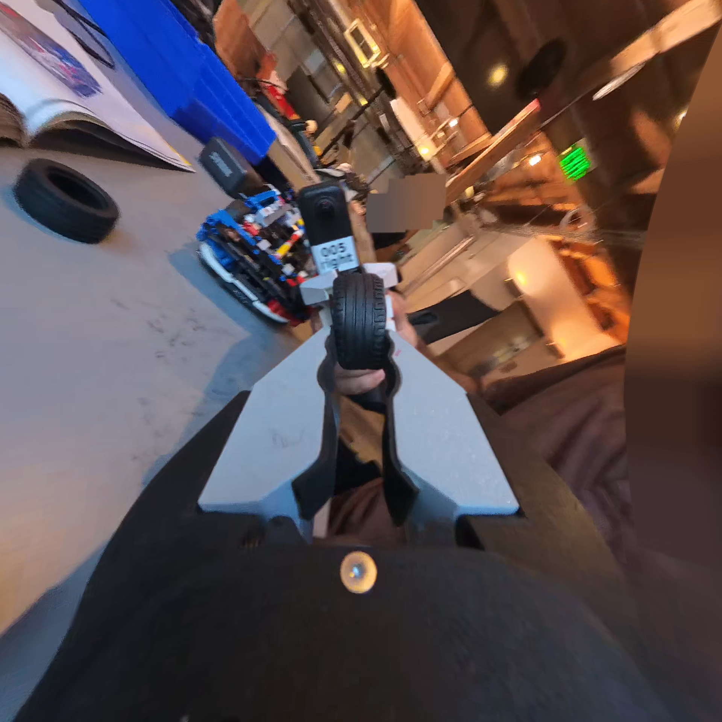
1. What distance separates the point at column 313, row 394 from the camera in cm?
9.3
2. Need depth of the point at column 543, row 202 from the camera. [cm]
483.8
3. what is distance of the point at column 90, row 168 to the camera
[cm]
24.1
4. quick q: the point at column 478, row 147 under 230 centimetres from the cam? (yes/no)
No.
